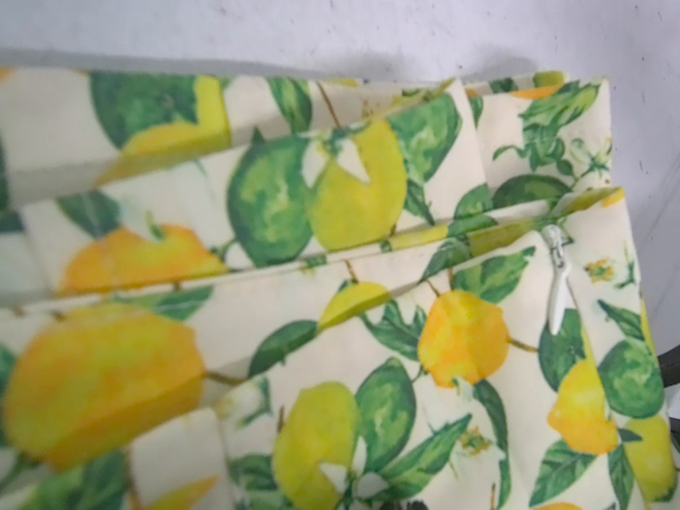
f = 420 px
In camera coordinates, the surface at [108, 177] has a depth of 70 millimeters.
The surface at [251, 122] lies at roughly 81 millimeters from the camera.
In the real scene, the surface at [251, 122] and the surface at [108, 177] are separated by 25 millimeters, point to point.
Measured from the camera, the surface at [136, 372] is 68 millimeters away.
